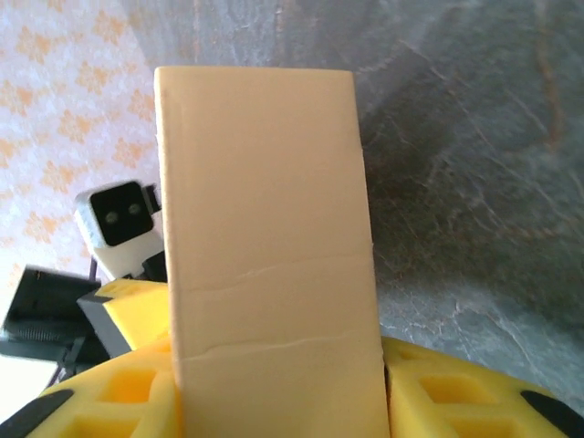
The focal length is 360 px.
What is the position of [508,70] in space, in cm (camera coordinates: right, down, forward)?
(4.0, -2.7, 6.7)

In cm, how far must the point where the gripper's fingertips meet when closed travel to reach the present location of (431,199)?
5.6

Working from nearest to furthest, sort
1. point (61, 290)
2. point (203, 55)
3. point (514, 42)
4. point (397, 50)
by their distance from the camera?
point (514, 42) → point (397, 50) → point (203, 55) → point (61, 290)

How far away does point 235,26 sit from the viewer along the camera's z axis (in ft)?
0.585

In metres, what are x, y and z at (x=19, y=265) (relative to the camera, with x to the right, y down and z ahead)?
(-0.479, 0.085, 0.613)

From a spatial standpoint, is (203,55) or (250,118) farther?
(203,55)

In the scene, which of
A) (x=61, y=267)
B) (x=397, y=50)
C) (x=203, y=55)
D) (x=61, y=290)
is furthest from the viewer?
(x=61, y=267)

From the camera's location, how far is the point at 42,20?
1.953 ft

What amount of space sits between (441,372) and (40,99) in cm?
74.5

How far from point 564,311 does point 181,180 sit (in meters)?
0.086

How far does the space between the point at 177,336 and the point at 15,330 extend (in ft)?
0.923

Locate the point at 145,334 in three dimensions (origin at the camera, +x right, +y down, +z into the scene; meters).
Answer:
(-0.076, 0.060, 0.180)

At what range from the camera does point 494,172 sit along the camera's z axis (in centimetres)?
7.9

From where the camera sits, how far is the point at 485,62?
2.76 inches

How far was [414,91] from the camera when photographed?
90 millimetres

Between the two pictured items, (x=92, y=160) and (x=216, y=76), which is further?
(x=92, y=160)

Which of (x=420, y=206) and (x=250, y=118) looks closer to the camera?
(x=250, y=118)

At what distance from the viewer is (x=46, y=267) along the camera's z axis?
627 millimetres

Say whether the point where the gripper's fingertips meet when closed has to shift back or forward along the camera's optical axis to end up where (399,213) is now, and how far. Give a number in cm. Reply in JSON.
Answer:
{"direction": "forward", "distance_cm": 2.6}

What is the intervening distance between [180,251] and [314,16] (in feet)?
0.299

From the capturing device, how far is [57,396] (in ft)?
0.200

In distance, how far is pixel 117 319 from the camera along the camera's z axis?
18.1 centimetres

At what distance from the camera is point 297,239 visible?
0.070 meters

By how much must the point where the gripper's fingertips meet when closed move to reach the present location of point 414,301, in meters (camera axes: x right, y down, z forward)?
(0.045, -0.003, 0.041)

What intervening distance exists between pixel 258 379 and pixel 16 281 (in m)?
0.731

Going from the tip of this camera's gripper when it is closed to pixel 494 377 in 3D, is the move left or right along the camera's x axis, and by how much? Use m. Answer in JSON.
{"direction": "right", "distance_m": 0.037}

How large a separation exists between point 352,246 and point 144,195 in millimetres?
242
